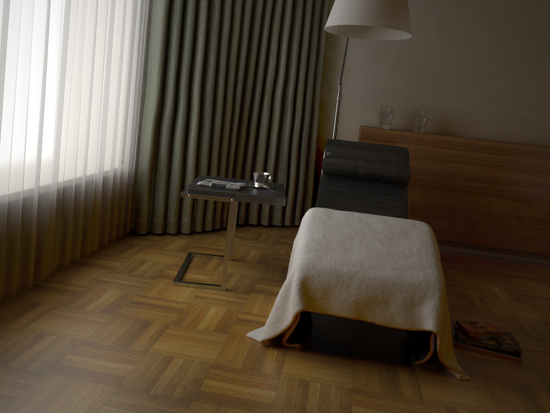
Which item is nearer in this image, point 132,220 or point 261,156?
point 132,220

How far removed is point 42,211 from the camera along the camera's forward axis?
8.11 feet

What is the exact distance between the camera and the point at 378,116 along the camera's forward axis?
13.6 ft

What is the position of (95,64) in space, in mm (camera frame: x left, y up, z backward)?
(979, 771, -2770)

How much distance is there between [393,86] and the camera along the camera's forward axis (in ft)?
14.4

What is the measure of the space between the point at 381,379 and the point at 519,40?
11.0ft

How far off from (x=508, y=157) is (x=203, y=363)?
2.97 meters

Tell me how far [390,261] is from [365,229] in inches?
9.0

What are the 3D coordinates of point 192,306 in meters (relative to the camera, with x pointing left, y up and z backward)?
(0.39, -0.47, -2.53)

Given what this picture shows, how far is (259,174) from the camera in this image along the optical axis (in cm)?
292

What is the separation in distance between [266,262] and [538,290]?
1.75 m

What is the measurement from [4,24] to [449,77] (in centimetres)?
347

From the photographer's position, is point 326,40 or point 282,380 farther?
point 326,40

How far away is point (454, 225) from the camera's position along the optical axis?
4087mm

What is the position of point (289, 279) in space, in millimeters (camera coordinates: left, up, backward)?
(-58, -299, -2188)

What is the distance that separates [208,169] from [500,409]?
2.48 m

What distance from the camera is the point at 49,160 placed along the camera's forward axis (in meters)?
2.43

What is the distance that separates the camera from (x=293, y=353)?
7.14ft

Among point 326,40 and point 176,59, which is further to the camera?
point 326,40

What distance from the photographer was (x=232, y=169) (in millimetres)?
3942

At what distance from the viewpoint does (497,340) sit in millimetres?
2434

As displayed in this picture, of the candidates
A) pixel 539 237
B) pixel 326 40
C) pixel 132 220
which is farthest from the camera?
pixel 326 40

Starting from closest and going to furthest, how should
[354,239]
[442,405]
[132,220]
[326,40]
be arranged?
[442,405], [354,239], [132,220], [326,40]
